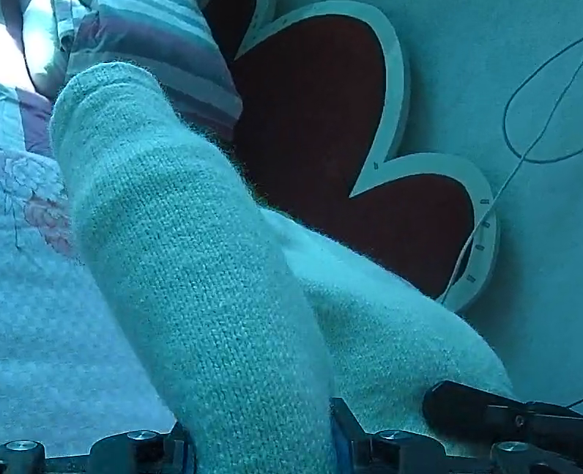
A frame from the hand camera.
Is it the case that the spot at pixel 49,30 is closer to the camera than the pale cream knitted garment at pixel 194,249? Answer yes or no.
Answer:
No.
The spot at pixel 166,330 and the spot at pixel 578,41: how much farther off is the second one?
Answer:
96.4 centimetres behind.
which one is more distant the spot at pixel 202,307 or the spot at pixel 47,17
Answer:
The spot at pixel 47,17, I'd say.
What's the distance between the pale cream knitted garment at pixel 194,249 and the spot at pixel 47,17?
Answer:
Approximately 132.7 centimetres.
